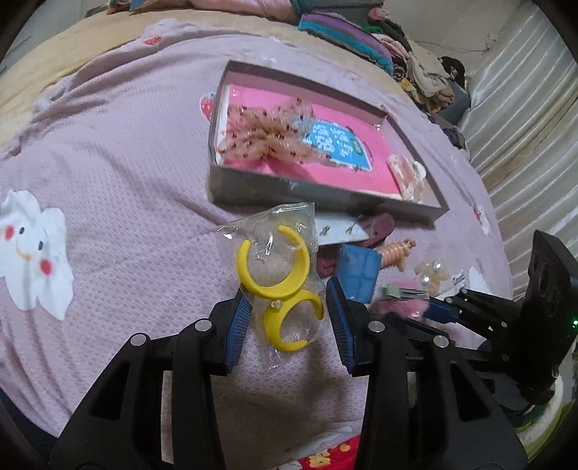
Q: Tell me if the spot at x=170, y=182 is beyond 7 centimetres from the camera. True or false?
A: True.
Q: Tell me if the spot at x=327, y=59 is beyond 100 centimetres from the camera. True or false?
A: False.
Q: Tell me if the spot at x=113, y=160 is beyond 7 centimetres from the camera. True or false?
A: True.
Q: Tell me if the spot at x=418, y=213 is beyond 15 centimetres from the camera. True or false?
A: True.
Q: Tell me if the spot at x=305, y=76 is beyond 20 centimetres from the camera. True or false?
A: True.
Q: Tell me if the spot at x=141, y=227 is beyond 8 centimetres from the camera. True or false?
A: True.
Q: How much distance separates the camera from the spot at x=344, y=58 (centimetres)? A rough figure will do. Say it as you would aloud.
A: Sixty-nine centimetres.
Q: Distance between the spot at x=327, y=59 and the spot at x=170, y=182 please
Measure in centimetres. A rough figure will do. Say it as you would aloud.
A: Sixty-four centimetres.
